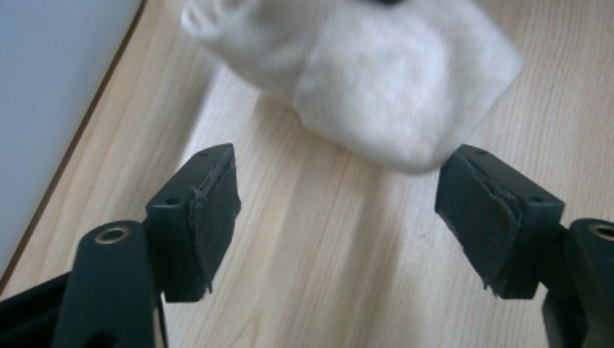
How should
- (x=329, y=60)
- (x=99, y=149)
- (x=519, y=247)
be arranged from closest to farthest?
(x=519, y=247) → (x=329, y=60) → (x=99, y=149)

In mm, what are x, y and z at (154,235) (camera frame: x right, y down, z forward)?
(-30, 12, 65)

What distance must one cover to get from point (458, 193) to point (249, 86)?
0.097m

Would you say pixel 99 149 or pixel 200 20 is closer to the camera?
pixel 200 20

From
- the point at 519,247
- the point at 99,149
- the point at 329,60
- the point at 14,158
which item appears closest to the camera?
the point at 519,247

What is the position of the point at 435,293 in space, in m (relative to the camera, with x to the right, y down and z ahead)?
(0.048, 0.045, 0.123)

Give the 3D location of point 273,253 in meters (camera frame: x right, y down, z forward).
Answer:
(-0.013, 0.030, 0.128)

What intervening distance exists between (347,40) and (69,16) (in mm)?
99

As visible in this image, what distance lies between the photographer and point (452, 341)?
119 millimetres

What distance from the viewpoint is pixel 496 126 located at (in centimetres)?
13.8

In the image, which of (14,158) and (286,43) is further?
(14,158)

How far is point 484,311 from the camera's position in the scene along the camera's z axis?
4.77 inches

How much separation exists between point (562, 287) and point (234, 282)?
10.1cm

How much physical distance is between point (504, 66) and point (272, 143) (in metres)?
0.086

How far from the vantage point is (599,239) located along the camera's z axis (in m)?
0.060

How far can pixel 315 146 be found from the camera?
137mm

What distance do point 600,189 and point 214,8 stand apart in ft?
0.520

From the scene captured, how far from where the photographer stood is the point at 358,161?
0.135m

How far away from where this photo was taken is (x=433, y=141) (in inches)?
3.49

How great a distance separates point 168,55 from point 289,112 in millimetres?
62

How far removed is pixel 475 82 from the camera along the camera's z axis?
8.5 centimetres

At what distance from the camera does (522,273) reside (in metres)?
0.070

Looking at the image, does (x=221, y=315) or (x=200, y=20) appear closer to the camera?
(x=200, y=20)
